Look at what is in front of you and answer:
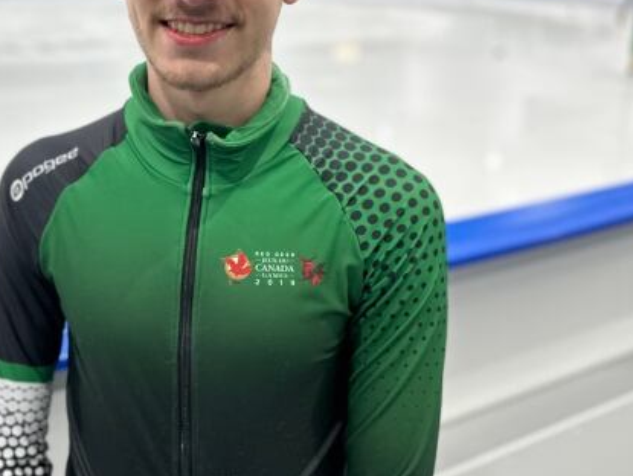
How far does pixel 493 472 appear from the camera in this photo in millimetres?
1812

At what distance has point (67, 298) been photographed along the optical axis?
0.95 meters

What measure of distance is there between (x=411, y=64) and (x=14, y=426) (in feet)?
21.6

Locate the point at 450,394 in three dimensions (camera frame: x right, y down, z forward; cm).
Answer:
(29, 34, 194)

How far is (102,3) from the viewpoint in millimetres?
12493

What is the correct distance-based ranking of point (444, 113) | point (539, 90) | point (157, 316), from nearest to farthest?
point (157, 316), point (444, 113), point (539, 90)

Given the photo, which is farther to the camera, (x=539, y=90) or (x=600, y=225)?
(x=539, y=90)

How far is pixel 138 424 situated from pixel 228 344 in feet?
0.51

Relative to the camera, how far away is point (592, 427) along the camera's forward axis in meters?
1.96

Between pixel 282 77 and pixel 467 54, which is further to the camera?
pixel 467 54

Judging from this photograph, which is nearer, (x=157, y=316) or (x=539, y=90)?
(x=157, y=316)

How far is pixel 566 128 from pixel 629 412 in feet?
10.3

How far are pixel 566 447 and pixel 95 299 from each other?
131 centimetres

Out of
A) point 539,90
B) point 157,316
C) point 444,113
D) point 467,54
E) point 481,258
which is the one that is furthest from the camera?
point 467,54

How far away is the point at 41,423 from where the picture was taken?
1.03 meters

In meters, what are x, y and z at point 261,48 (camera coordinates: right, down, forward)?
(-0.06, -0.20, 0.88)

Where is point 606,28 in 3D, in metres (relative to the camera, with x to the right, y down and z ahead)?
(3.63, -2.66, 11.10)

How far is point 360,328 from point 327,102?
178 inches

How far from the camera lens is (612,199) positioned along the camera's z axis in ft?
6.76

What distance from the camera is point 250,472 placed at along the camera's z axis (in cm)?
100

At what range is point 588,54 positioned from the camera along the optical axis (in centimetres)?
848

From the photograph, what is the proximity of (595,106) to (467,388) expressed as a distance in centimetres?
411

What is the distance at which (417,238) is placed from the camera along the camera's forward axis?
3.16ft
